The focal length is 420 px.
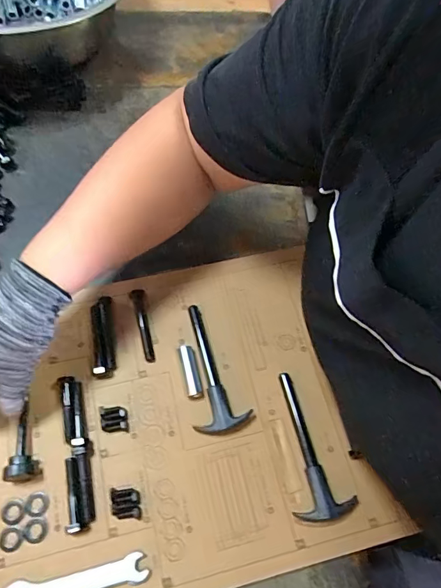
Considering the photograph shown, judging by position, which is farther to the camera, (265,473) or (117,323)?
(117,323)

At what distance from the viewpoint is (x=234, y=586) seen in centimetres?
34.9

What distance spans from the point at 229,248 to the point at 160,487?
269mm

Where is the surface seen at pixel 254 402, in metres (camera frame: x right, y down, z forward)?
(0.034, 0.107, 0.415)

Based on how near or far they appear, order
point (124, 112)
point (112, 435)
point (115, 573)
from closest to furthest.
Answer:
point (115, 573)
point (112, 435)
point (124, 112)

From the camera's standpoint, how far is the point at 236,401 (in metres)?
0.414

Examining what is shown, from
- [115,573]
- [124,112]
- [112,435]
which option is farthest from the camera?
[124,112]

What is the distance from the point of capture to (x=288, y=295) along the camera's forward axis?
46.3 centimetres

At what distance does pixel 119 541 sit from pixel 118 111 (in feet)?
1.699

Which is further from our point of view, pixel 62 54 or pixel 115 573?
pixel 62 54

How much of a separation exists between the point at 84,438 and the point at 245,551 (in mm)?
174

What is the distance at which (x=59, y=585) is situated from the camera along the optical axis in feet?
1.132

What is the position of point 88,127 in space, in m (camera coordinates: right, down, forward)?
(-0.180, -0.227, 0.573)

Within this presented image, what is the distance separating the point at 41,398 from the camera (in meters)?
0.412

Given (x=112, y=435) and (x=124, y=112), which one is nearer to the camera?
(x=112, y=435)

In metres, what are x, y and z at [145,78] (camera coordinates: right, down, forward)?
(-0.109, -0.313, 0.612)

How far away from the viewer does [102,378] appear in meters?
0.420

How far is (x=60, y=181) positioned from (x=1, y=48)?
7.65 inches

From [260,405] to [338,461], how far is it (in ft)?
0.289

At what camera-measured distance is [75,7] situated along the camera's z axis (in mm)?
658

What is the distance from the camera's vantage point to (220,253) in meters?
0.502

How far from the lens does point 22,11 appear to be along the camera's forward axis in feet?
2.097

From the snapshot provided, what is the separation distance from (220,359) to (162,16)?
1.845ft
